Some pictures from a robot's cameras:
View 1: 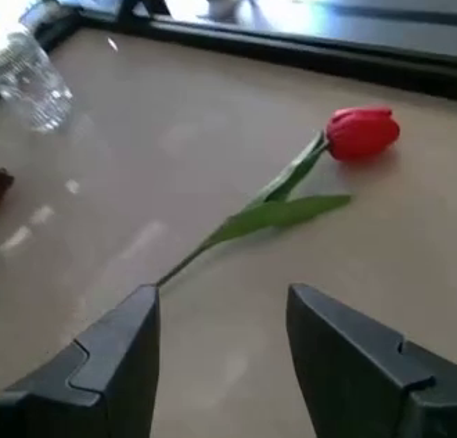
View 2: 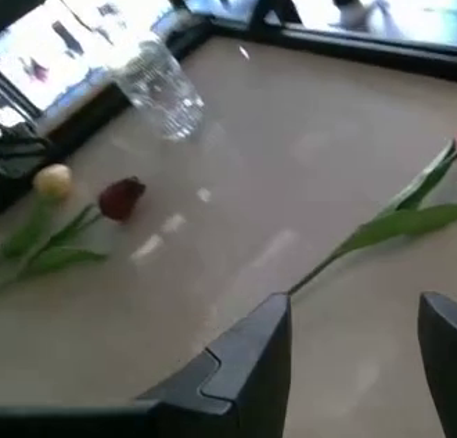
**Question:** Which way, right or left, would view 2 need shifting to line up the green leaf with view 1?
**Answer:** Left.

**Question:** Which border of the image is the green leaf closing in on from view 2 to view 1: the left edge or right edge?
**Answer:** Left edge.

